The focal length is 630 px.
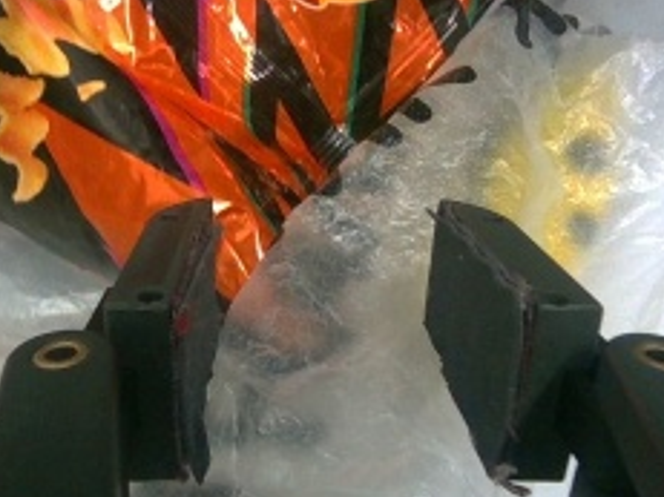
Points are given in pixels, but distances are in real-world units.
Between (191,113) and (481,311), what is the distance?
91 mm

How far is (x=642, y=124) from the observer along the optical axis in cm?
20.0

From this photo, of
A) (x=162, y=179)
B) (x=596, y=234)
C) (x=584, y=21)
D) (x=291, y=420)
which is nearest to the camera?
(x=162, y=179)

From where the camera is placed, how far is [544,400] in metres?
0.079

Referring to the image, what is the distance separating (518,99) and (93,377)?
0.173m

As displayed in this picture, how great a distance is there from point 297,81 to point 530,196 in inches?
3.15

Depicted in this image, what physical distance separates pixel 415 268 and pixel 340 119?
4.7 cm

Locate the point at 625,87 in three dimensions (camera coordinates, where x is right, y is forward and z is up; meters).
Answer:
(0.091, 0.204, 0.051)

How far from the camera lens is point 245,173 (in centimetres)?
15.4

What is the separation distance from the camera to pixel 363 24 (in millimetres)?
162

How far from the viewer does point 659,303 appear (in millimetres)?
179

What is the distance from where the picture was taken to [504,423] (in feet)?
0.270

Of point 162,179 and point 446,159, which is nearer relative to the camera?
point 162,179

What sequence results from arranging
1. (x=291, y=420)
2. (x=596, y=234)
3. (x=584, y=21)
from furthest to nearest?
(x=584, y=21) > (x=596, y=234) > (x=291, y=420)

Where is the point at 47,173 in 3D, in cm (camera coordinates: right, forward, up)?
(-6.8, 14.2, 1.8)

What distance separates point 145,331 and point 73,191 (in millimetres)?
84

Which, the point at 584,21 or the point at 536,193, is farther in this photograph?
the point at 584,21

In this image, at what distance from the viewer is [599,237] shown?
0.187m

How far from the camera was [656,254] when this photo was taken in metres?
0.185

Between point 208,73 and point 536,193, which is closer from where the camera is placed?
point 208,73

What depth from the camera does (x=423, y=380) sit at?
169mm

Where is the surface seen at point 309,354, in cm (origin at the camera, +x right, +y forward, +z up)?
(-0.7, 17.2, -2.9)

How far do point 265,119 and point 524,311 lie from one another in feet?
0.325
